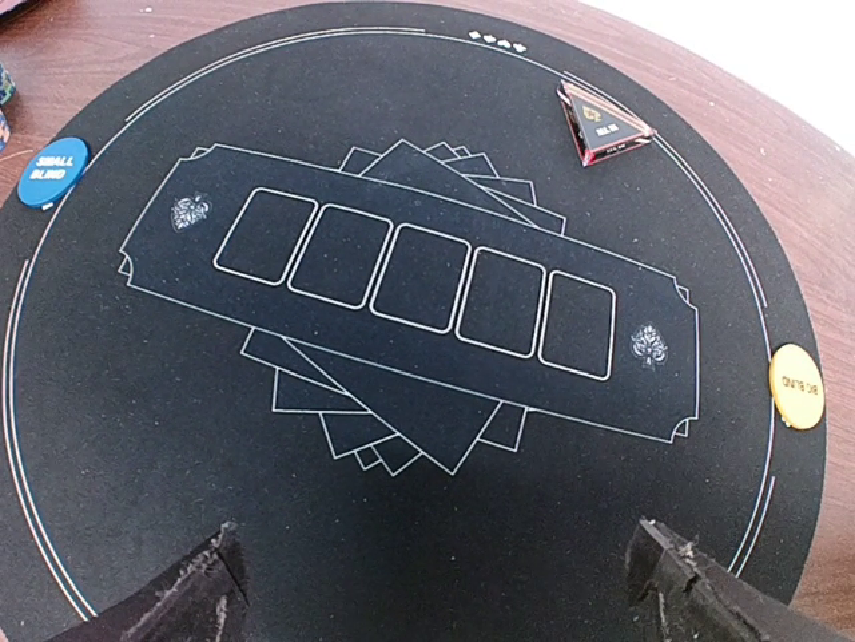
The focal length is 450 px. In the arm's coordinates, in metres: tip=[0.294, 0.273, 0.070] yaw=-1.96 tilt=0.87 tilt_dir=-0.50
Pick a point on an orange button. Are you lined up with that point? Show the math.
Orange button: pixel (796, 385)
Going straight down, the gripper lands at: (419, 547)
Gap right in the image ≈ 0.207 m
Gap up in the image ≈ 0.057 m
Image right, in the arm's axes = (cos(yaw), sin(yaw)) = (cos(-1.96), sin(-1.96)) = (-0.379, -0.925)
Image up, in the arm's axes = (-sin(yaw), cos(yaw)) = (0.925, -0.379)
Move = gap right · image right + gap up · image up = 0.207 · (-0.379, -0.925) + 0.057 · (0.925, -0.379) = (-0.026, -0.213) m
New position = tip + move = (0.294, 0.273) + (-0.026, -0.213) = (0.268, 0.060) m
Distance to move = √((-0.026)² + (-0.213)²) = 0.215 m
Lined up (within 0.02 m)? 0.215 ≥ 0.02, so no
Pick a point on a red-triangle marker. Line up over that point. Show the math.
Red-triangle marker: pixel (603, 122)
Going straight down, the gripper lands at: (419, 547)
Gap right in the image ≈ 0.110 m
Gap up in the image ≈ 0.220 m
Image right, in the arm's axes = (cos(yaw), sin(yaw)) = (cos(-1.96), sin(-1.96)) = (-0.379, -0.925)
Image up, in the arm's axes = (-sin(yaw), cos(yaw)) = (0.925, -0.379)
Move = gap right · image right + gap up · image up = 0.110 · (-0.379, -0.925) + 0.220 · (0.925, -0.379) = (0.162, -0.185) m
New position = tip + move = (0.294, 0.273) + (0.162, -0.185) = (0.456, 0.088) m
Distance to move = √(0.162² + (-0.185)²) = 0.246 m
Already lined up (within 0.02 m)? 0.246 ≥ 0.02, so no
